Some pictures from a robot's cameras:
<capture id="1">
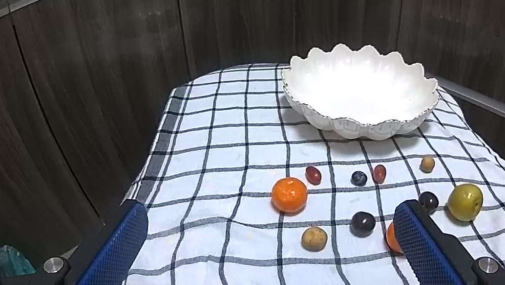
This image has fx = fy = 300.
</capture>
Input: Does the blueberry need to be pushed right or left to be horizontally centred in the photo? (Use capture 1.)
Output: left
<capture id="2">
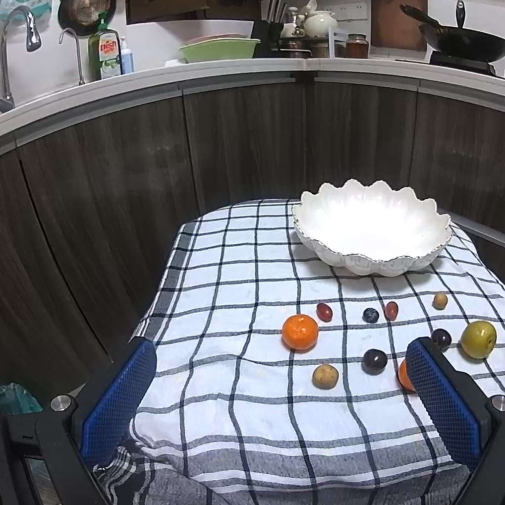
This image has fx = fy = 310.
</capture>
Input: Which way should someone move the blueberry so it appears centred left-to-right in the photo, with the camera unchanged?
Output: left
